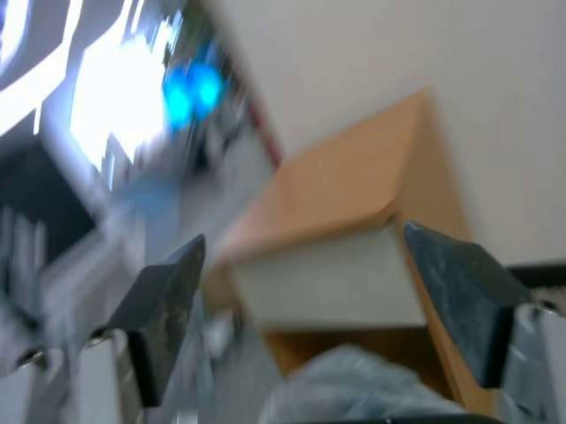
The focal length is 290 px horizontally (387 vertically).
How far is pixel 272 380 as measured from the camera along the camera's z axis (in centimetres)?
93.2

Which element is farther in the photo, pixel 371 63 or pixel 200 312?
pixel 200 312

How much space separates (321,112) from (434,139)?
282 millimetres

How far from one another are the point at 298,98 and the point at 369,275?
44.6 centimetres

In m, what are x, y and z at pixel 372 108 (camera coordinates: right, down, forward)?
(0.201, -0.179, 0.664)

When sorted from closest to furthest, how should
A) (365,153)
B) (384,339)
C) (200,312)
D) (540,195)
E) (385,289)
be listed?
1. (385,289)
2. (365,153)
3. (540,195)
4. (384,339)
5. (200,312)

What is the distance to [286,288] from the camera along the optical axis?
0.531 m

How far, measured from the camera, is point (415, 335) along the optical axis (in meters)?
0.675

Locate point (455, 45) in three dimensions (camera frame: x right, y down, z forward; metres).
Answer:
(0.319, -0.235, 0.537)

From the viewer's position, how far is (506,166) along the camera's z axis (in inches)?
23.08

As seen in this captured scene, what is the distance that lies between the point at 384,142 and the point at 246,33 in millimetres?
447

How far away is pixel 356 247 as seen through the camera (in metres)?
0.405

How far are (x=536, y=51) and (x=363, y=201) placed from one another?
15.43 inches

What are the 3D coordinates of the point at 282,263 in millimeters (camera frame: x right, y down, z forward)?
(-4, 67, 503)

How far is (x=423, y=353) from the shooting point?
2.081 feet

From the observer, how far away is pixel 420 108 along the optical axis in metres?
0.506

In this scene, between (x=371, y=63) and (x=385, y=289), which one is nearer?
(x=385, y=289)

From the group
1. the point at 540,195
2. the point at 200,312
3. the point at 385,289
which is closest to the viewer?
the point at 385,289

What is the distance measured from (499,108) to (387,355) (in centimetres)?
45.9

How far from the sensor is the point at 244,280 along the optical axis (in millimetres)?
584

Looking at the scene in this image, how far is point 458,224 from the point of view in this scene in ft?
1.943

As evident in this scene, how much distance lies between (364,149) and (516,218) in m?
0.386
